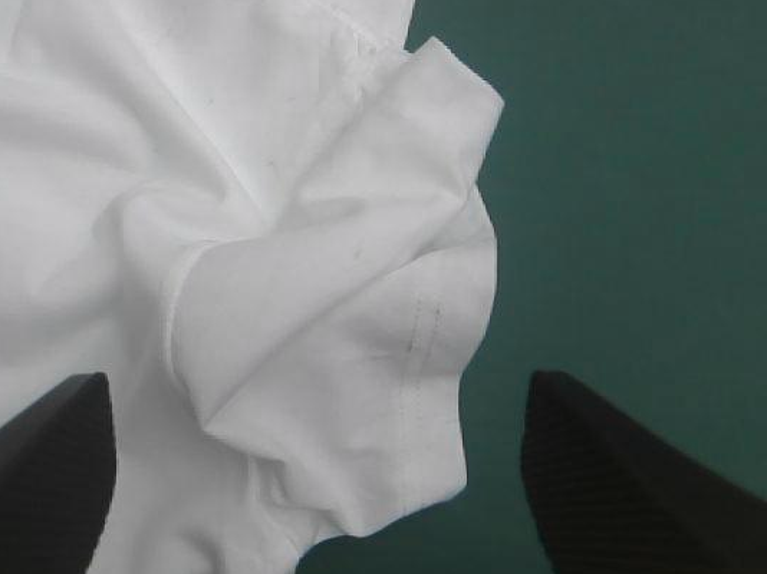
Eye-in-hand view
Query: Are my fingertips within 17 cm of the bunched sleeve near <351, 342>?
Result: yes
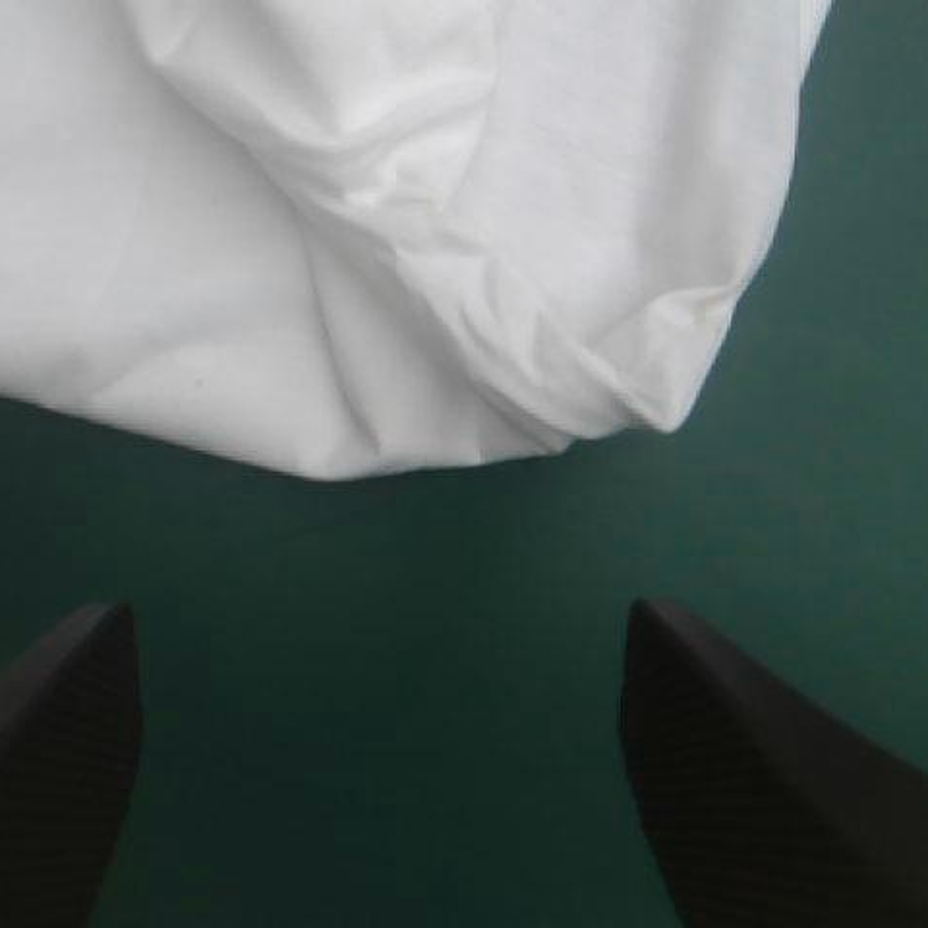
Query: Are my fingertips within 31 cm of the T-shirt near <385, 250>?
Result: yes
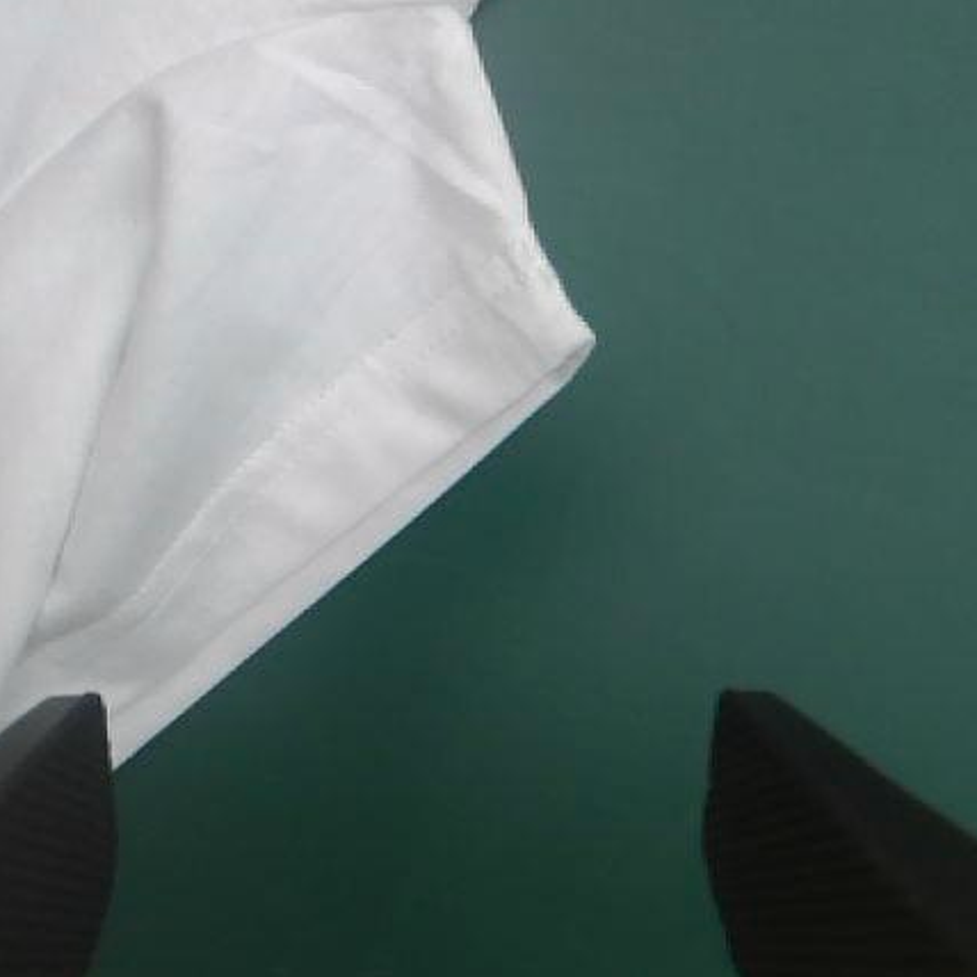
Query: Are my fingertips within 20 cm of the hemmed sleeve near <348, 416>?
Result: yes
